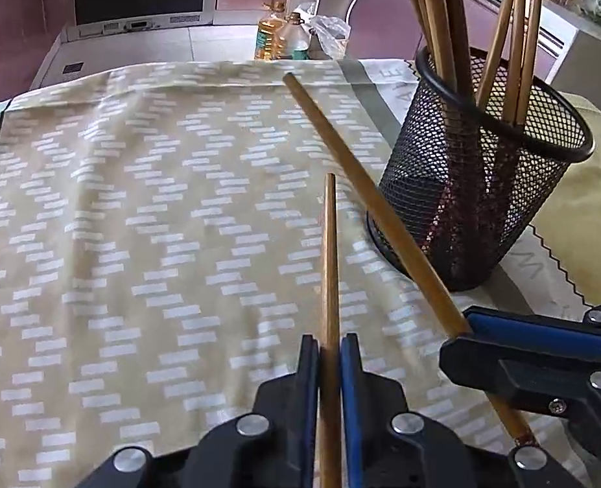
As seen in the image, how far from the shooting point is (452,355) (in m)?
0.11

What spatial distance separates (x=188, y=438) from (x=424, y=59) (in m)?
0.18

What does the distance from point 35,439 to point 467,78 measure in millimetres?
226

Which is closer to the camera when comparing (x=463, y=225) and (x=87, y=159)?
(x=463, y=225)

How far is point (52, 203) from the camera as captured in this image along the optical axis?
0.627 feet

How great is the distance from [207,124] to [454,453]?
242 mm

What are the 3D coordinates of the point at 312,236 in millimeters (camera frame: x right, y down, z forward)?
(6, -4, 207)

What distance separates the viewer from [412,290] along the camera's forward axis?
0.19 m

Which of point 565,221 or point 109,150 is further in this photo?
point 565,221

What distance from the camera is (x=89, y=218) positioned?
7.41 inches

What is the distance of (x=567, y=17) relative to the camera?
0.56 metres

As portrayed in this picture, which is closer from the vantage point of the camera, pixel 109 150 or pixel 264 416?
pixel 264 416

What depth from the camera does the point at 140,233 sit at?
0.623 ft

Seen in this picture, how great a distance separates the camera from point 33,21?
51.99 inches

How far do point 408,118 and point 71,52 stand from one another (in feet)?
7.49

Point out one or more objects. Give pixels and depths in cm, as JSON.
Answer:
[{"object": "clothed counter", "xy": [116, 229], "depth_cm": 18.9}, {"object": "chopstick", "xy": [331, 281], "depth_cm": 13.7}]

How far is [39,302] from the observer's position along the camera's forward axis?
0.15 m

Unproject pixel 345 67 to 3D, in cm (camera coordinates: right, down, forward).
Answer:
(3.8, -15.5, 32.6)
